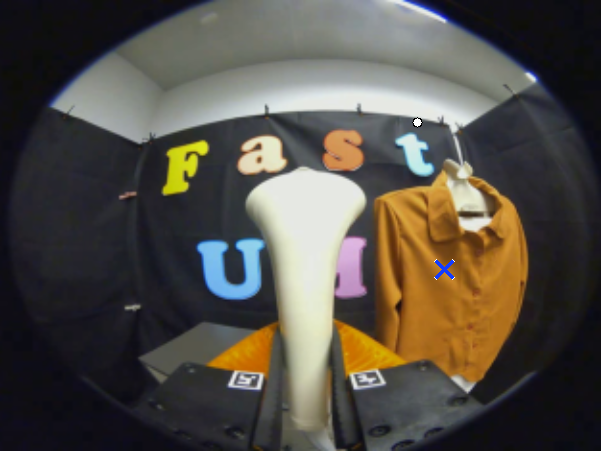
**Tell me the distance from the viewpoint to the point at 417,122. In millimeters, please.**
approx. 938mm

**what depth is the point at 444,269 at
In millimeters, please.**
approx. 315mm

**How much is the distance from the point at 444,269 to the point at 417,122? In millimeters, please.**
approx. 1115mm

